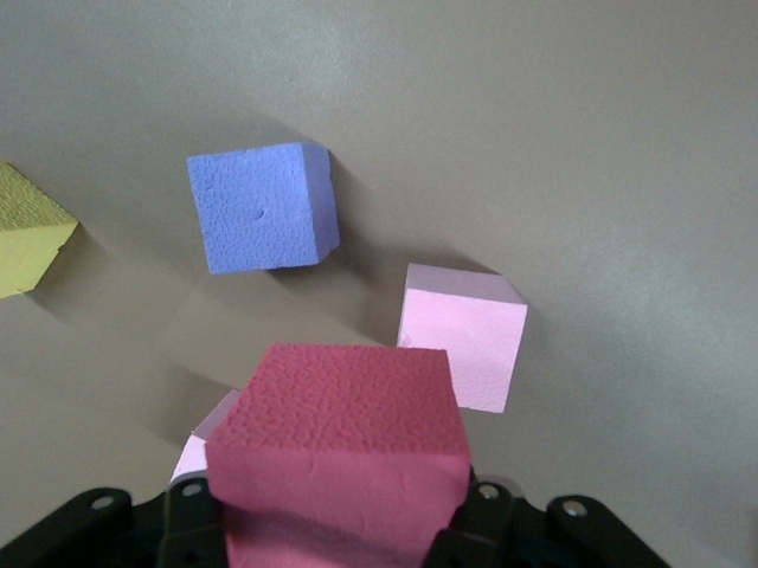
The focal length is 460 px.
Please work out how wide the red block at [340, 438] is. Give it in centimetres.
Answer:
5.7 centimetres
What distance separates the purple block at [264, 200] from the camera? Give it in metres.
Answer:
0.223 metres
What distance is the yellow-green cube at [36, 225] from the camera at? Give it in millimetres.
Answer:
267 millimetres
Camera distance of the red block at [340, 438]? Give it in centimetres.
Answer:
10.3 centimetres
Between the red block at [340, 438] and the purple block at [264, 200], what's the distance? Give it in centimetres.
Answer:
15.1 centimetres
